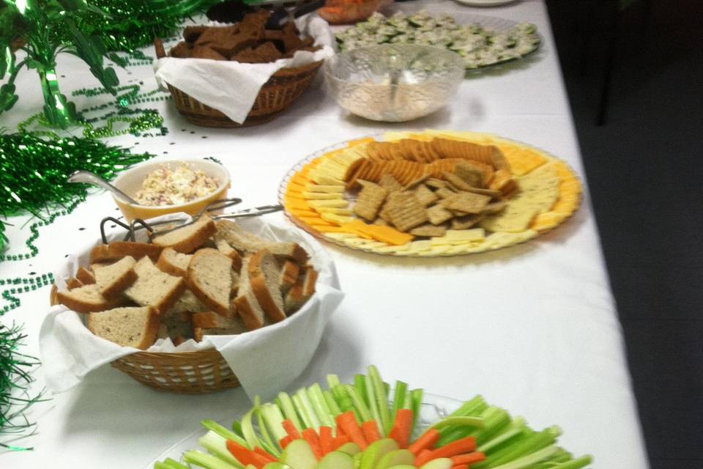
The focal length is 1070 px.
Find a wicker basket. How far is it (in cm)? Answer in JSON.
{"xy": [176, 368], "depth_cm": 110.5}
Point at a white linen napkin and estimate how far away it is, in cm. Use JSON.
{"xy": [241, 352], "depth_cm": 108.3}
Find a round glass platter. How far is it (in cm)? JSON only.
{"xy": [432, 253], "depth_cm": 134.8}
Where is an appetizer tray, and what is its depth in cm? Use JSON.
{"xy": [422, 174], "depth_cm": 150.8}
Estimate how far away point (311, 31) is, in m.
1.959
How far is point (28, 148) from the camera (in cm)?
163.9
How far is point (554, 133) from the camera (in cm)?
170.0
